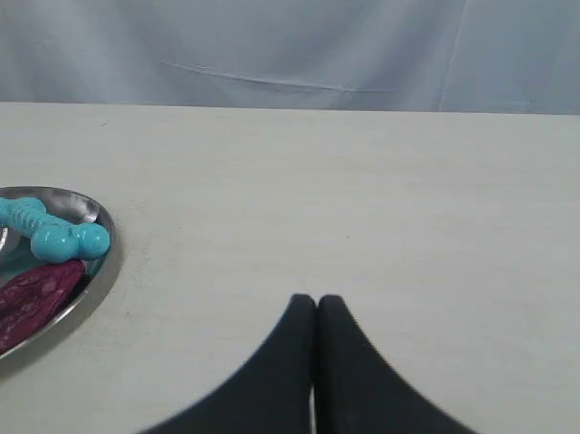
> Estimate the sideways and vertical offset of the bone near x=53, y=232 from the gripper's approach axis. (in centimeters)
left by 19.9 cm, down by 7.4 cm
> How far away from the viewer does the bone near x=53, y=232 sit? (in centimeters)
37.8 cm
